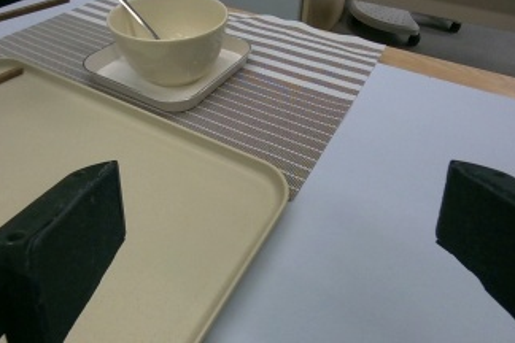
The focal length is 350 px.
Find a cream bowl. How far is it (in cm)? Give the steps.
Position in the image: (174, 61)
Edge pixels: (115, 38), (221, 38)
Apparent span = 221 − 115 = 106 px
Physical span ≈ 10.0 cm
Depth = focal length × physical span ÷ apparent span = 350 × 10.0 ÷ 106 = 33.0 cm
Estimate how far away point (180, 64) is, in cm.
33.4
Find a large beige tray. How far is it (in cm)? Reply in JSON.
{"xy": [0, 145], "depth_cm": 30.0}
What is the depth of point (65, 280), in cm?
6.5
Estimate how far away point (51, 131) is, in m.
0.314
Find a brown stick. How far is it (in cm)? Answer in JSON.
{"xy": [2, 77], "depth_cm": 36.8}
